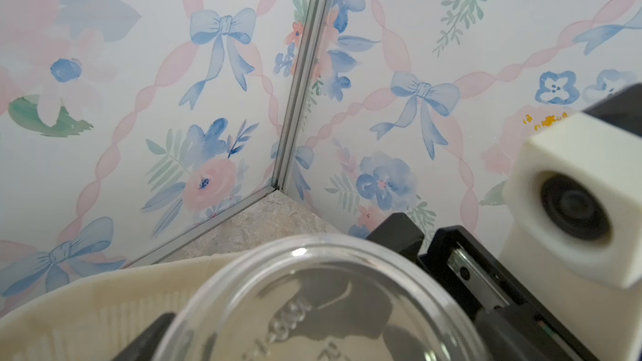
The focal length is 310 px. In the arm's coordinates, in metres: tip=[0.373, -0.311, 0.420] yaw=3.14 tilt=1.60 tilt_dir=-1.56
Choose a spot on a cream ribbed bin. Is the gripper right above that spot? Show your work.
Cream ribbed bin: pixel (33, 358)
Where the gripper would land: (328, 324)
Offset right in the image ~ -0.140 m
Offset up in the image ~ 0.049 m (measured parallel to the ground, though from here the point appears below the landing spot)
Image right, in the arm's axes = (cos(yaw), sin(yaw)) = (cos(3.14), sin(3.14)) = (-1.000, 0.002)
Image up, in the arm's axes = (-sin(yaw), cos(yaw)) = (-0.002, -1.000)
Move = offset right * image right + offset up * image up = -0.140 * (-1.000, 0.002) + 0.049 * (-0.002, -1.000) = (0.140, -0.049) m
Target = tip + move = (0.373, -0.311) + (0.140, -0.049) = (0.513, -0.360) m
Distance to move = sqrt(0.140**2 + (-0.049)**2) = 0.148 m
Lined up (within 0.02 m)? 0.148 >= 0.02, so no
